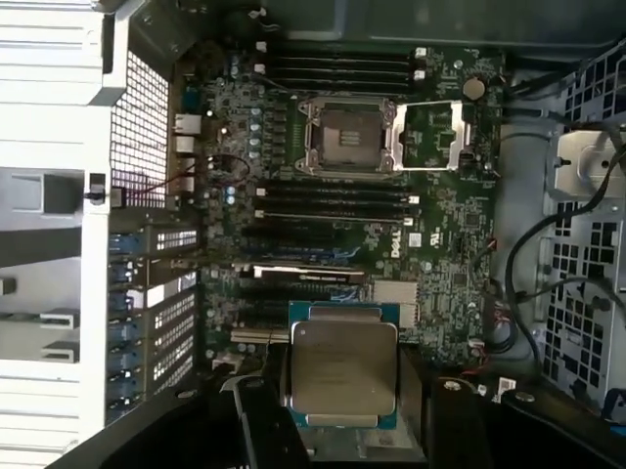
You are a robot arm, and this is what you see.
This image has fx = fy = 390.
Estimate how far the cpu @ x=343, y=370 lies from point x=124, y=115 in the physical scene.
21.6 centimeters
Estimate how far point x=593, y=176 lies from point x=48, y=333 in the physical scene.
53.3 centimeters
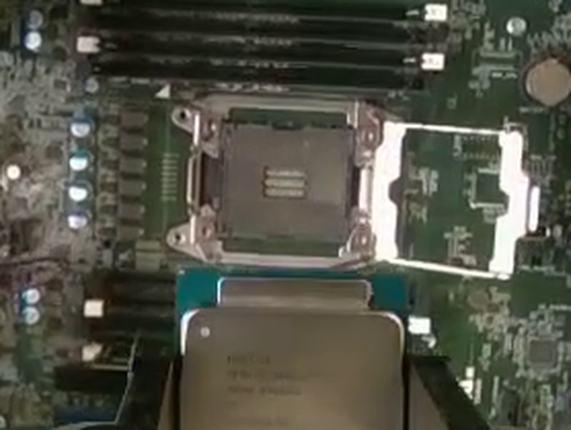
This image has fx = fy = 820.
Estimate how far the cpu @ x=288, y=404 lies from point x=438, y=326 in the physical scene.
23.2 centimeters
Estimate how far point x=327, y=428 lies from point x=11, y=278 in the physical scene.
24.6 centimeters
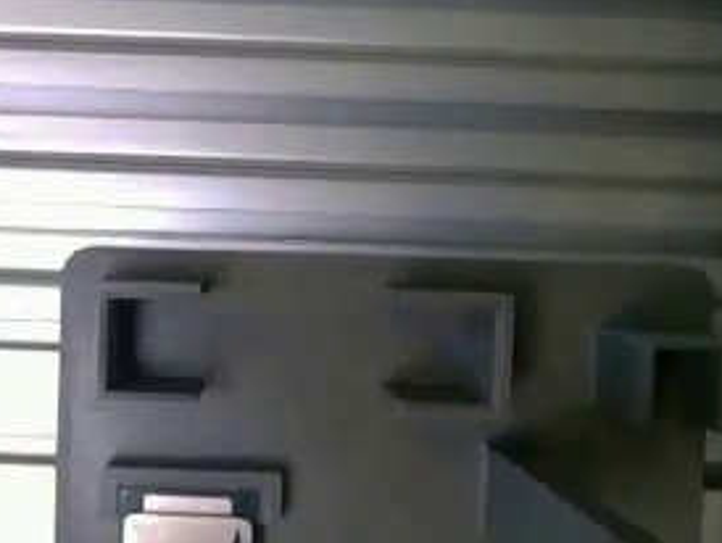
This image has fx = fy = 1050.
Estimate how far the grey fixture @ x=412, y=483 lies from point x=480, y=69 in the physical scene.
14.1 centimeters
Estimate how far point x=11, y=346 lies from point x=562, y=462 in the physical scene.
19.0 centimeters
